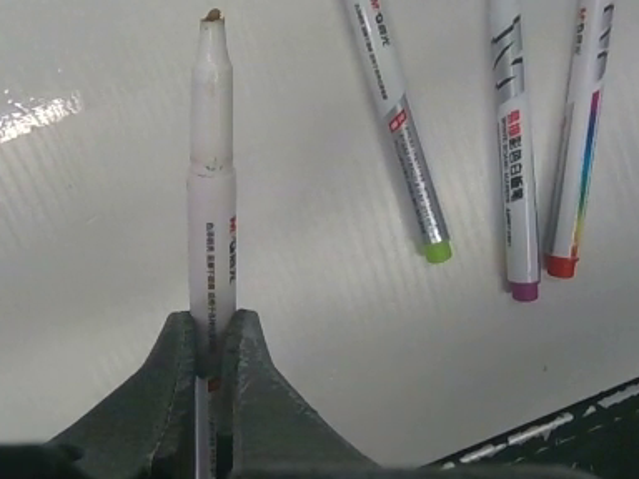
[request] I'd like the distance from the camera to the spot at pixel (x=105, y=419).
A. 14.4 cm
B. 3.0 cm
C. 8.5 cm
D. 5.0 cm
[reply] C
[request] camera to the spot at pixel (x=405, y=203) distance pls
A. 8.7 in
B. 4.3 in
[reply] A
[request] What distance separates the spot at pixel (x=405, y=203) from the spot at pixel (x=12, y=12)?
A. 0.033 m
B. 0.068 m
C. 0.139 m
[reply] C
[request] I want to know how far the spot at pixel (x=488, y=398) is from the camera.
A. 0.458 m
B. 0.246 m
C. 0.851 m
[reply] B
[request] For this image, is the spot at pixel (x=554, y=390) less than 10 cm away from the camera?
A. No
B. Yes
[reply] A
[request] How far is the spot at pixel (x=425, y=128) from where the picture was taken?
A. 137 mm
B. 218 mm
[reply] B
